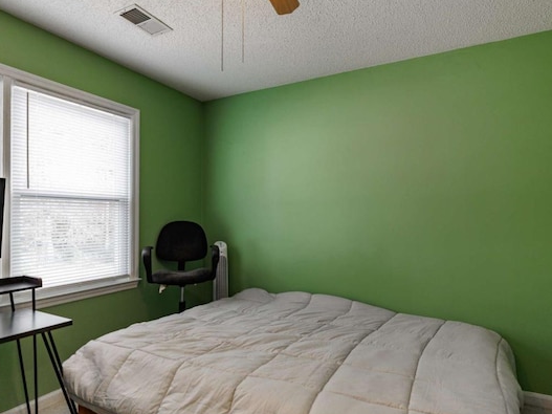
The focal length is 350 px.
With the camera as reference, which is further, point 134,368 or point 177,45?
point 177,45

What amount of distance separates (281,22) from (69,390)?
2.62 meters

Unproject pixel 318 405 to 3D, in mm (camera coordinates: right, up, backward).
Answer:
(178, -813, -1428)

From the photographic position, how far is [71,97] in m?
2.70

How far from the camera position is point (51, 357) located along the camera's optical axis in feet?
6.54

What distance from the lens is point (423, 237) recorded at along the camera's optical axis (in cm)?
284

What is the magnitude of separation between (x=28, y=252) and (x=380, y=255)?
2656 mm

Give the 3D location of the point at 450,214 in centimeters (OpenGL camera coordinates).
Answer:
(138, -6, -274)

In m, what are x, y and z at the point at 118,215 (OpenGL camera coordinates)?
(-1.36, -0.07, -3.10)

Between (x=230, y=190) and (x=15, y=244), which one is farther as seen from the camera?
(x=230, y=190)

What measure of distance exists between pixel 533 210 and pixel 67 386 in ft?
10.6

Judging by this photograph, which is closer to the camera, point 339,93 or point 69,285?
point 69,285

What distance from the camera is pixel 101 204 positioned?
295 centimetres

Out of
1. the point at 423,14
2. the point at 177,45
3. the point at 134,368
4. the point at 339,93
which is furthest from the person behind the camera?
the point at 339,93

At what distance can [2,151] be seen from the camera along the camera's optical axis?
2.30 m

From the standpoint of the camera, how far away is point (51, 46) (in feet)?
8.50

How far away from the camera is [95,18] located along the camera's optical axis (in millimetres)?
2395

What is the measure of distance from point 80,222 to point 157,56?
4.83 feet

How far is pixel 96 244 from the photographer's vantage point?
2915mm

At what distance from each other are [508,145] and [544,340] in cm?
141

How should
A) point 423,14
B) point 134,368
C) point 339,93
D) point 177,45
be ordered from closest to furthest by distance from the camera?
point 134,368 → point 423,14 → point 177,45 → point 339,93

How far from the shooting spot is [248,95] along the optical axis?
3738 millimetres

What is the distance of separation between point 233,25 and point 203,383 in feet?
7.35
